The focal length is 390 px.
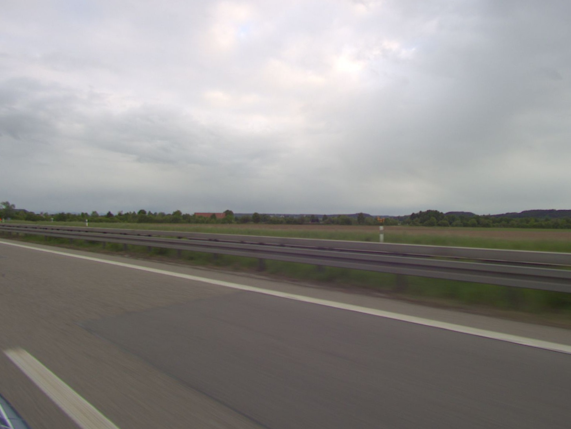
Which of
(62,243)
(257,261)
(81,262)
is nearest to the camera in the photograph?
(257,261)

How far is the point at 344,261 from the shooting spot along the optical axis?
784 centimetres

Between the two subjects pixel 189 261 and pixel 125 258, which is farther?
pixel 125 258

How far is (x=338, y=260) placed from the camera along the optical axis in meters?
8.00

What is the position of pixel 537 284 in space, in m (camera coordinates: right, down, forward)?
(3.62, 0.98, 5.44)

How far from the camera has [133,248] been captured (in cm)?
1586

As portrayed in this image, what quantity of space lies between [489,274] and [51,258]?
13614mm

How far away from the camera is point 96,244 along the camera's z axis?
61.6 feet

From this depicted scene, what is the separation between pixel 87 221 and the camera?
2360 inches

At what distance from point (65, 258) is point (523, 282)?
13.7 meters

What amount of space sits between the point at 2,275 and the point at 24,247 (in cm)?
1034

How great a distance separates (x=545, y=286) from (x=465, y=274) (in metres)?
1.11

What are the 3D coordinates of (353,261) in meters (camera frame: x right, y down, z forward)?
(1.36, 0.91, 7.76)

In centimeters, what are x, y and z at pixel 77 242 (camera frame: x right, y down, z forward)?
(-1024, 133, 2006)

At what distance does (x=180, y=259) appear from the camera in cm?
1259

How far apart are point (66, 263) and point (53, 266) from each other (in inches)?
20.0

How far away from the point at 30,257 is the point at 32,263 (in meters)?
1.84

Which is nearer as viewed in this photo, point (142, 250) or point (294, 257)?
point (294, 257)

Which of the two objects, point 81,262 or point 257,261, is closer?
point 257,261

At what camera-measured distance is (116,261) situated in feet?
42.1

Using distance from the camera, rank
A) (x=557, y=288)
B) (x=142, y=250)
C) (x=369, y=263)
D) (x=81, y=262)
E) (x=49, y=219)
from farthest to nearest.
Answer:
(x=49, y=219)
(x=142, y=250)
(x=81, y=262)
(x=369, y=263)
(x=557, y=288)

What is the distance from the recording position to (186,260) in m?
12.3

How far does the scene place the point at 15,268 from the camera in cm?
1135
